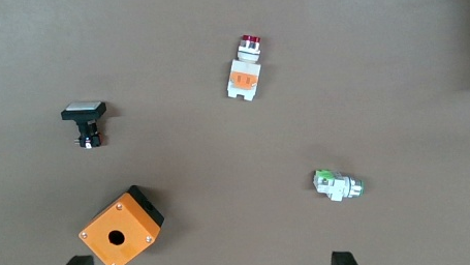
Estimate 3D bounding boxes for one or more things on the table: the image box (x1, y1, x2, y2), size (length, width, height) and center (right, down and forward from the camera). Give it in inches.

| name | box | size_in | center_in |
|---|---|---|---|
| white and orange switch | [227, 35, 260, 101] | [3.2, 1.5, 1.0] | [0.6, -3.4, 20.6] |
| white and green connector | [313, 170, 364, 201] | [2.8, 1.2, 1.4] | [5.6, 2.8, 21.8] |
| black plastic part | [126, 185, 164, 228] | [2.6, 0.5, 0.9] | [-5.0, 4.0, 22.8] |

